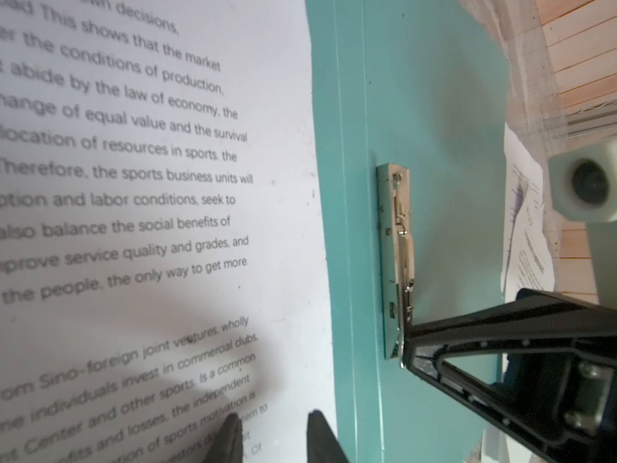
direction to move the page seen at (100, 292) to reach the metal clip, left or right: right
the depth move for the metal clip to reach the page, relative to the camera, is closer
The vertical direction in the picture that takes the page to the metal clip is up.
